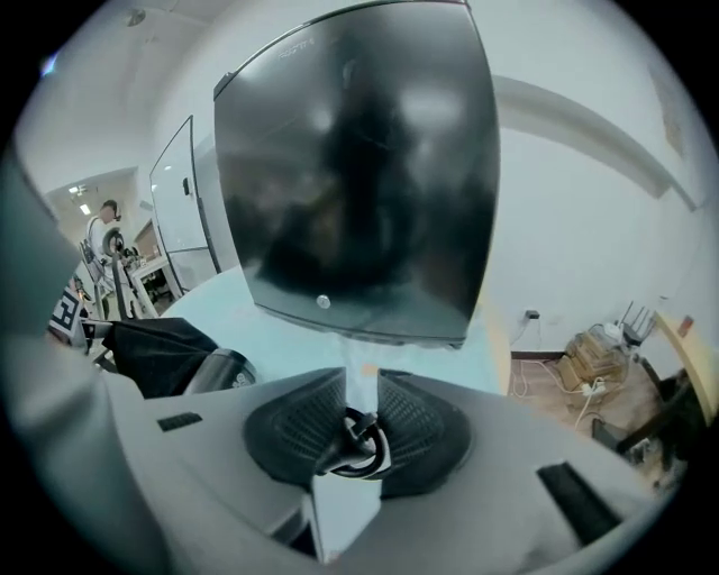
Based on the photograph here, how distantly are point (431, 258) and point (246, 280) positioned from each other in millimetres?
332

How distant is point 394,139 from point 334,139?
60 mm

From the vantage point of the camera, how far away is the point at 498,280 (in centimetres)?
67.7

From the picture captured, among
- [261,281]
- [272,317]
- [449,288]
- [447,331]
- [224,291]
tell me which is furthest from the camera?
[224,291]

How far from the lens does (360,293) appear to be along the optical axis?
0.211 m

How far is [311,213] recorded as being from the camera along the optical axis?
18.3 centimetres

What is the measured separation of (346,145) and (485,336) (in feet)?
1.029

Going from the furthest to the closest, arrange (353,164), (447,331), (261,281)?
(261,281) > (447,331) > (353,164)

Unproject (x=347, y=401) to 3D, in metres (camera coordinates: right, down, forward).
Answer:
(-0.016, 0.137, 0.174)

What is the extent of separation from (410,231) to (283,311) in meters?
0.252

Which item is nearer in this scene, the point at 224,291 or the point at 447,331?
the point at 447,331

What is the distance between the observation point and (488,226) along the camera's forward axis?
133mm

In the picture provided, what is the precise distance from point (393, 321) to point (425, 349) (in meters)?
0.067

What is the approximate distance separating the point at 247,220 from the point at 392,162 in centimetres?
22.7

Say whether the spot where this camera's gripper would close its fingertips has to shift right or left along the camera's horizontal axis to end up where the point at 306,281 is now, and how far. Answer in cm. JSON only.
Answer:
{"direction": "left", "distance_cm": 7.1}

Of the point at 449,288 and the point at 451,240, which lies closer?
the point at 451,240

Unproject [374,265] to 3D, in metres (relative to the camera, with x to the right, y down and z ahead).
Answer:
(0.015, -0.021, 0.187)

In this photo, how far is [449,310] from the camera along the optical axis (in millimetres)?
185

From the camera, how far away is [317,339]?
26.9cm

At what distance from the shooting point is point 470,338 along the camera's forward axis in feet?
0.742

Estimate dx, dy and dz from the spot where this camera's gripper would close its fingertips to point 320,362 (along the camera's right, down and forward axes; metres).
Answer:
(-0.052, 0.060, 0.122)

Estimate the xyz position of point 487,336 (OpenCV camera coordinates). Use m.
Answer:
(0.197, 0.082, 0.224)

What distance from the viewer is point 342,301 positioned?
22.6 centimetres

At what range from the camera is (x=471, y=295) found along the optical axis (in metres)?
0.170

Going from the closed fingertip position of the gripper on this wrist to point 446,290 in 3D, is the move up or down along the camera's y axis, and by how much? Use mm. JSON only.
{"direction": "up", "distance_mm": 46}

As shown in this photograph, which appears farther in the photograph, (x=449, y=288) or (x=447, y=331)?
(x=447, y=331)

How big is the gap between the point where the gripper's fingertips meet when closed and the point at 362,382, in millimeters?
114
